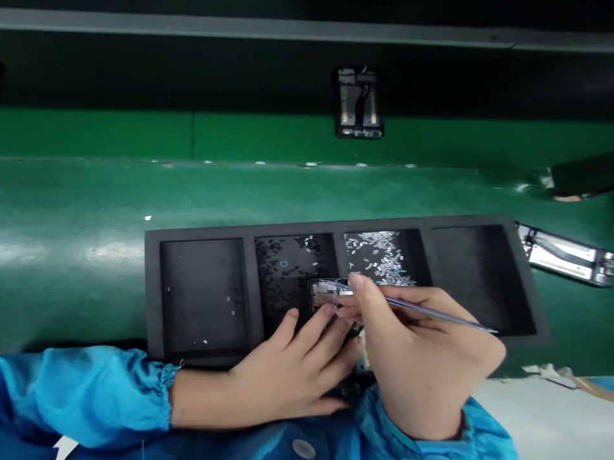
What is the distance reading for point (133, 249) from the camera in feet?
0.682

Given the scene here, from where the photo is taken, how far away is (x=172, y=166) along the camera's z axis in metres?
0.250

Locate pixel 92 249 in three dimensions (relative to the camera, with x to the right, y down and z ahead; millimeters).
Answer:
(-269, 34, 184)

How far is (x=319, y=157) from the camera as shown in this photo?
1.193 ft

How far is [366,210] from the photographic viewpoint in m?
0.368

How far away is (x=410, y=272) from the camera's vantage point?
1.211ft

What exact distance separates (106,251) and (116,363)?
0.167 metres

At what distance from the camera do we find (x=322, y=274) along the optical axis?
1.007 ft

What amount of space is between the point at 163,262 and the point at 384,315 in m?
0.234

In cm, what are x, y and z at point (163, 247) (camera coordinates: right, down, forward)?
(-17.5, 3.0, 21.9)

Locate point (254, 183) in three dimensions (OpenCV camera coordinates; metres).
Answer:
(-0.072, -0.090, 0.298)

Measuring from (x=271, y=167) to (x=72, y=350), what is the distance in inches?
16.15

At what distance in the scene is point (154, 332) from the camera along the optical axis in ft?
0.602

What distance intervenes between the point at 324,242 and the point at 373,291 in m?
0.115

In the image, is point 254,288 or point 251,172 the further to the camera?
point 251,172

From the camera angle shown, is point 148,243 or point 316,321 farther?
point 316,321

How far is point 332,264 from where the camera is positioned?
0.316m

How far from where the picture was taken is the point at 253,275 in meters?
0.245

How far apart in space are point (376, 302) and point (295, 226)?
13.2cm

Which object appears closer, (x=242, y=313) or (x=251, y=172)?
(x=242, y=313)

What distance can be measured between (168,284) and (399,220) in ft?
1.070
